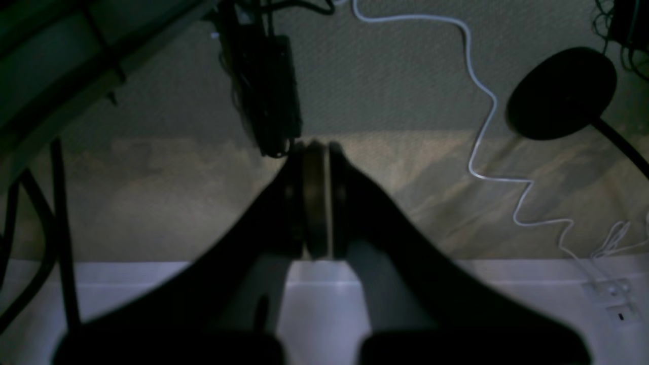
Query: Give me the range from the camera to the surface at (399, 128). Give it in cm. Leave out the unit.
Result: 54.9
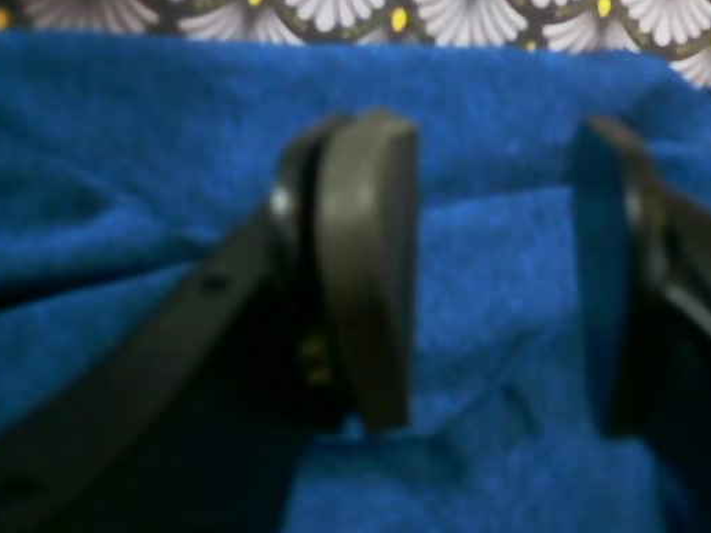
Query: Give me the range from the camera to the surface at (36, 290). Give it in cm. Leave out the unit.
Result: 17.4
